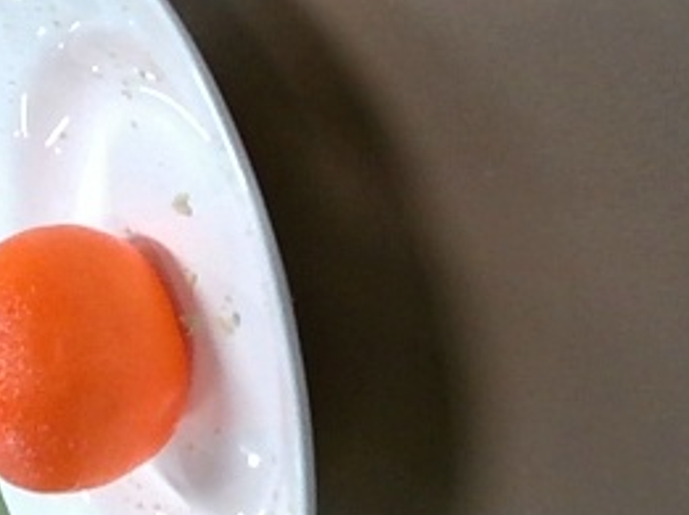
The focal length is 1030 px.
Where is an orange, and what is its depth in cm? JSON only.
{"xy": [64, 357], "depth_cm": 26.1}
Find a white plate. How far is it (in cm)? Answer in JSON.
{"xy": [83, 101], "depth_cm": 30.7}
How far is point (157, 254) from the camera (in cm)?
29.4
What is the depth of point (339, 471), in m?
0.247
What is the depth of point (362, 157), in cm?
21.8
